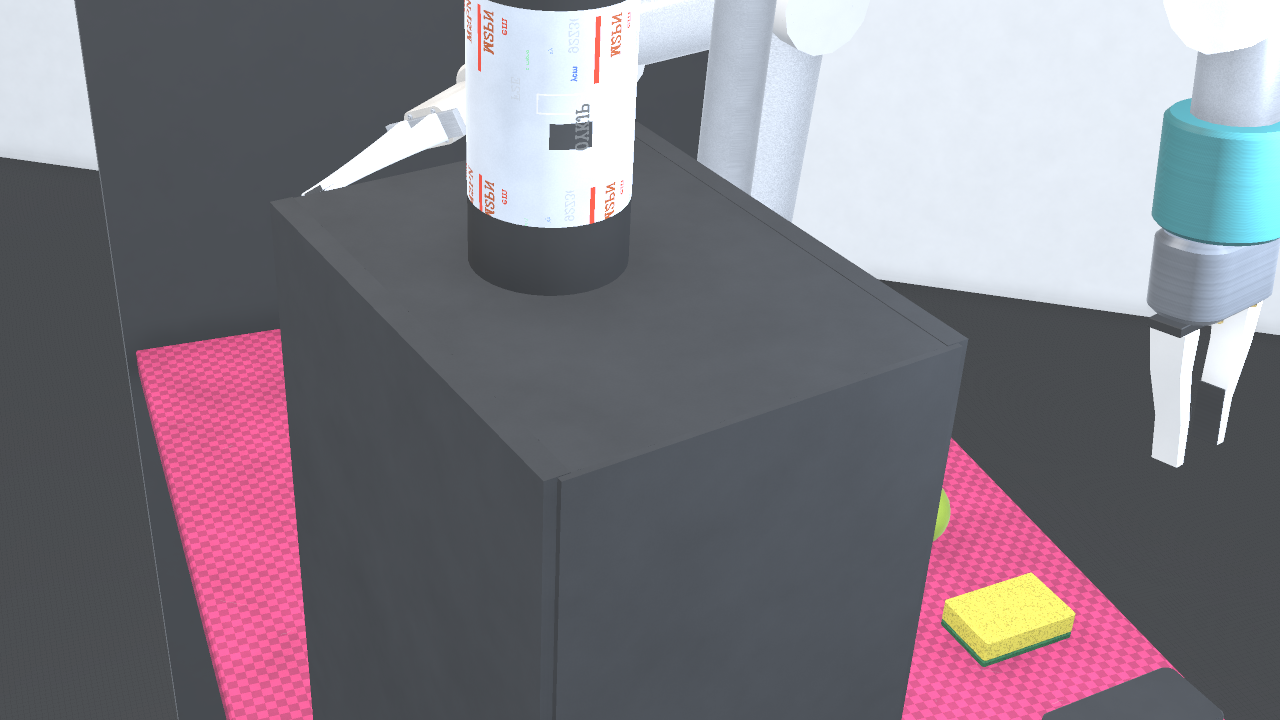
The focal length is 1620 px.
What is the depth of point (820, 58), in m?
1.467
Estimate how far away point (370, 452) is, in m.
0.890
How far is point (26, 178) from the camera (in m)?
4.162
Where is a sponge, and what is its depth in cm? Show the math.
Pixel: (1007, 619)
Opposite edges: (954, 637), (1061, 600)
Apparent span = sqrt((1061 - 954)^2 + (637 - 600)^2) = 113 px
Actual span: about 9.9 cm
Depth = focal length * actual span / apparent span = 1620 * 9.9 / 113 = 141.9 cm
